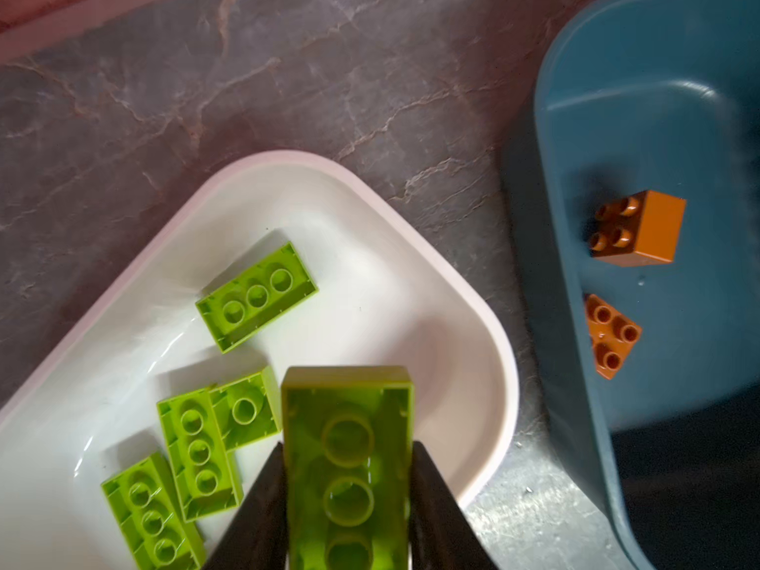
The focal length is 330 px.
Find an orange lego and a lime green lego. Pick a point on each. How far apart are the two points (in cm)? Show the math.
Orange lego: pixel (639, 223), depth ≈ 16.8 cm
Lime green lego: pixel (347, 406), depth ≈ 7.8 cm
Gap in the image plane ≈ 15.7 cm
Depth gap = 16.8 - 7.8 = 9.0 cm
Straight-line distance = √(gap in the image plane² + depth gap²) = √(15.7² + 9.0²) = 18.1 cm
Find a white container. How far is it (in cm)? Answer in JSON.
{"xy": [18, 513], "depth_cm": 16.4}
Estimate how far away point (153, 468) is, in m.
0.184
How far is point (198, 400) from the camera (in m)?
0.189
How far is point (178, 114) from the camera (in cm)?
21.2
